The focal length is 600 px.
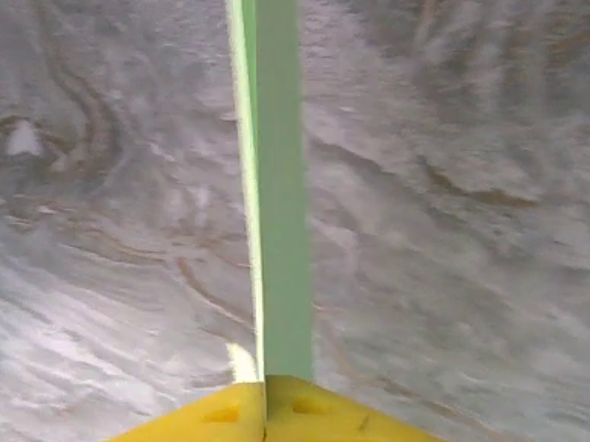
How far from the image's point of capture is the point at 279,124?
23.0 cm

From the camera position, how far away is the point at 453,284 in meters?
0.205

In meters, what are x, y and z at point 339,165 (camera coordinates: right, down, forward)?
(0.016, -0.021, 0.221)

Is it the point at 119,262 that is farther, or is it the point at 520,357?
the point at 119,262

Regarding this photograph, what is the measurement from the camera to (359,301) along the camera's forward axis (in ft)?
0.709

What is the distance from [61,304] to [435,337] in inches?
6.46

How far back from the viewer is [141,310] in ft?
0.822

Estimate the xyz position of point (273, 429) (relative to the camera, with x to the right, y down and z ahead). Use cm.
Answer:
(-0.3, 2.6, 7.6)

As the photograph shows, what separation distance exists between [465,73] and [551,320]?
85 mm

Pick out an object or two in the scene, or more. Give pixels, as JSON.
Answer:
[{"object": "sheet", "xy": [272, 154]}]

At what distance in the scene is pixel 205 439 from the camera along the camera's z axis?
0.242ft

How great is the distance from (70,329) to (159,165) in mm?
85

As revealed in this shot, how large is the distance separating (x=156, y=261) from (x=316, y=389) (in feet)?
0.560

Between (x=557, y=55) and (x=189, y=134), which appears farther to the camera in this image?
(x=189, y=134)

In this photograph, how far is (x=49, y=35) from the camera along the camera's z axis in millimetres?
276

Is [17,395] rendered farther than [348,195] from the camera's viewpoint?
Yes

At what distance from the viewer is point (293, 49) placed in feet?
0.752

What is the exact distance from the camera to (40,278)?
0.272 metres
